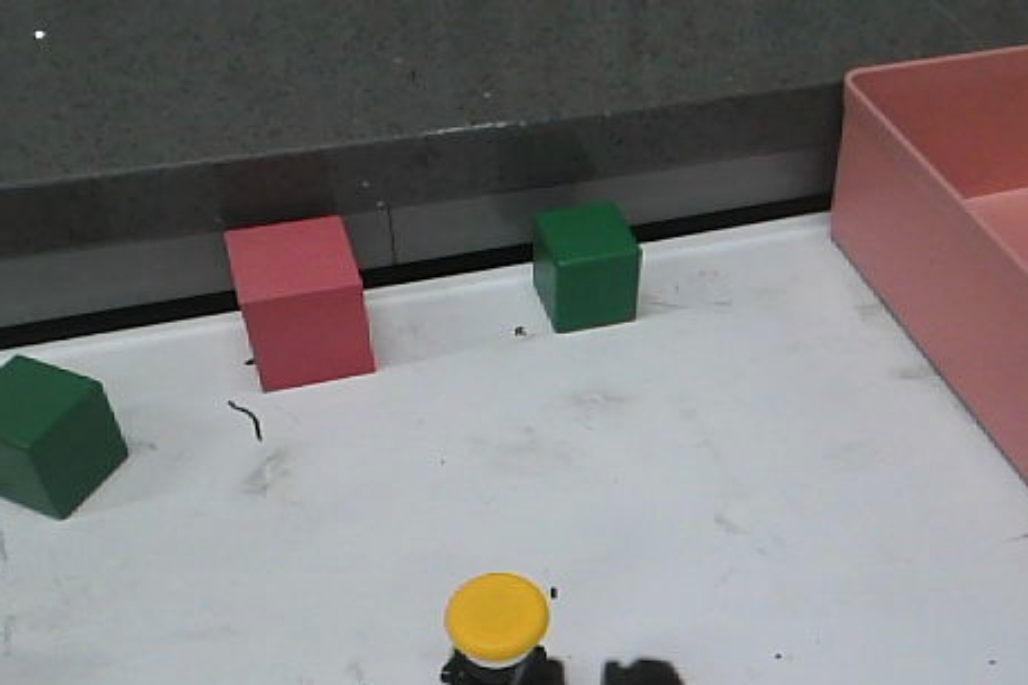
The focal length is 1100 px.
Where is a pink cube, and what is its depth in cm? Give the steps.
Location: (296, 269)
Opposite edges: (285, 222), (316, 380)
Span in the image = √((316 - 285)² + (380 - 222)²) = 161 px
Physical span ≈ 8.2 cm
Distance = focal length × physical span / span in the image = 1100 × 8.2 / 161 = 56.0 cm
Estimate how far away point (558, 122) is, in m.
0.590
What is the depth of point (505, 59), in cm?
62.6
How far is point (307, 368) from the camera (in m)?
0.570
